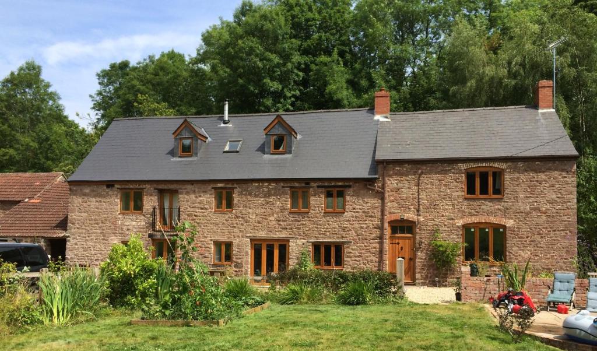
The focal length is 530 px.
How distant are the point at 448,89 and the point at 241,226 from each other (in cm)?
1954

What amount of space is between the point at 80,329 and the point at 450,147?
15842mm

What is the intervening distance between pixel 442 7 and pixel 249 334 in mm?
36950

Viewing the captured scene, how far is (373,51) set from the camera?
133 ft

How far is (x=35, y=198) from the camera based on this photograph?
95.1 feet

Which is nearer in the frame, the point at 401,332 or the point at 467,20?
the point at 401,332

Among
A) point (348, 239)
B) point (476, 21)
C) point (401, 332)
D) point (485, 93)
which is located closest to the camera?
point (401, 332)

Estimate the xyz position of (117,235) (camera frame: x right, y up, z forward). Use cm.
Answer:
(-841, -278, 2473)

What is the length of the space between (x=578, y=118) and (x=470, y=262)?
13.7 m

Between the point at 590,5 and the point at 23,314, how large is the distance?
3795 centimetres

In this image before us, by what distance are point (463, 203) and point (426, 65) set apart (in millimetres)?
21465

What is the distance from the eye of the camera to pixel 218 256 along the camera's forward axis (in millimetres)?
23781

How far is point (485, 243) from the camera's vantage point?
69.3ft

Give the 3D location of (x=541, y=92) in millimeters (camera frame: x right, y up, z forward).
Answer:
(10472, 3583, 22969)

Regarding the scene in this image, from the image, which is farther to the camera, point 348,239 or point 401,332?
point 348,239

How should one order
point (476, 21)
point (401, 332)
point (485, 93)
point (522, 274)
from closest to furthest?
point (401, 332) < point (522, 274) < point (485, 93) < point (476, 21)

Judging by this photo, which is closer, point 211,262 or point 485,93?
point 211,262

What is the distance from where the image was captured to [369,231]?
22156 millimetres

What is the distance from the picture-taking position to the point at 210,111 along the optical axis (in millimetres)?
42250

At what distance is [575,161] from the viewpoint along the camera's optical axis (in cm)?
2044

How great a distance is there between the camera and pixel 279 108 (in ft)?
124

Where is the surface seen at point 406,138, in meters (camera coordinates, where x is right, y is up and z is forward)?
(4.67, 1.61, 23.12)

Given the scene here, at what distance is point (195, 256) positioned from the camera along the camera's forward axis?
23.8 metres
